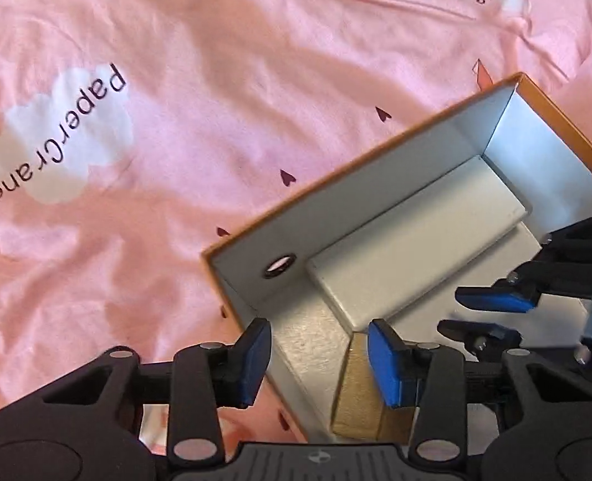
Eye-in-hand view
**Tell me which of the surface at (526, 387) and the surface at (314, 95) sits nearer to the lens.**
In this photo, of the surface at (526, 387) and the surface at (314, 95), the one closer to the camera is the surface at (526, 387).

**Tell me which of the surface at (208, 25) and the surface at (268, 447) sits nearer to the lens.**
In this photo, of the surface at (208, 25) and the surface at (268, 447), the one closer to the camera is the surface at (268, 447).

**Estimate how far from the lens the surface at (77, 272) is.**
From where the picture was taken, the surface at (77, 272) is about 11.5 inches away.

**What's the camera depth reading for the surface at (147, 128)?**
From the lens, the surface at (147, 128) is about 12.7 inches away.

**What's the depth of the surface at (48, 12) in this frame?**
The surface at (48, 12) appears at a camera distance of 12.3 inches.

